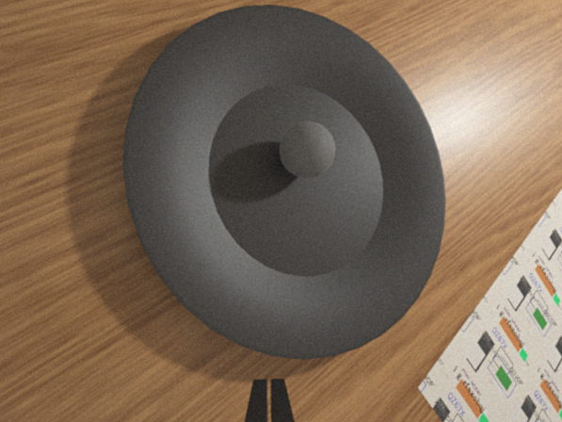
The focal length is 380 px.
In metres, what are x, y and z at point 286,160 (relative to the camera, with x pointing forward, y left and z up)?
(0.263, -0.004, 0.035)

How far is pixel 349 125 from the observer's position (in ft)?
1.04

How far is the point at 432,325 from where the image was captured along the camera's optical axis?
327mm

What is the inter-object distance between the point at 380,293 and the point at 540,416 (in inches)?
9.05

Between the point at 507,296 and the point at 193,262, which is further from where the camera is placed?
the point at 507,296

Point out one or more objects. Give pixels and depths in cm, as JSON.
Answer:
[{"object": "plate", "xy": [264, 219], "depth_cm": 27.2}, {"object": "ball", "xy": [307, 150], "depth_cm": 25.3}]

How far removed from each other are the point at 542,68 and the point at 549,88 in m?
0.03

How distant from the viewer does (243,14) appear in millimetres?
275

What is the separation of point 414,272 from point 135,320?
0.692 feet

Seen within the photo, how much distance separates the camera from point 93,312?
222 mm

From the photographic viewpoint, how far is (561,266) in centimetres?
41.4

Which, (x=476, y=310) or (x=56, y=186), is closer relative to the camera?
(x=56, y=186)

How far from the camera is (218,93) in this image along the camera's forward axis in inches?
10.58

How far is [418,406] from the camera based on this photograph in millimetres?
307

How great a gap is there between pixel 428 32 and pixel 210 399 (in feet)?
1.25

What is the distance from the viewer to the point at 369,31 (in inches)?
13.77

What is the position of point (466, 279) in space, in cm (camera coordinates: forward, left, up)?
(35.2, -17.1, -6.3)
